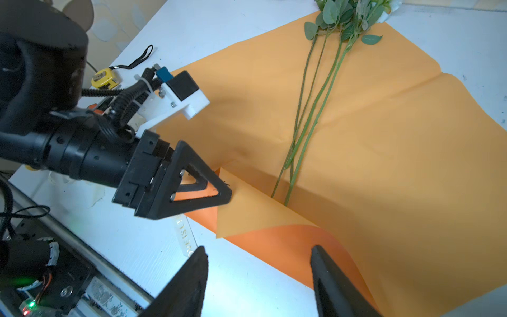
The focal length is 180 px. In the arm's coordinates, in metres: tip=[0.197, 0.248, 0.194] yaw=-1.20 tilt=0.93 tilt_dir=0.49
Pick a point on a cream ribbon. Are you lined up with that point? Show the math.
Cream ribbon: pixel (186, 238)
Going straight down, the gripper lands at: (276, 249)
Gap right in the picture ≈ -0.144 m
Gap up in the picture ≈ 0.015 m
Picture right, in the arm's axes = (cos(yaw), sin(yaw)) = (cos(-1.20), sin(-1.20)) = (0.362, -0.932)
Picture up, in the arm's axes = (-sin(yaw), cos(yaw)) = (0.932, 0.362)
Move = gap right × picture right + gap up × picture up = -0.144 × (0.362, -0.932) + 0.015 × (0.932, 0.362) = (-0.038, 0.140) m
Goal = tip + move = (0.197, 0.248) + (-0.038, 0.140) = (0.159, 0.388) m
Length of the move = √((-0.038)² + 0.140²) = 0.145 m
Lined up (within 0.02 m)? 0.145 ≥ 0.02, so no
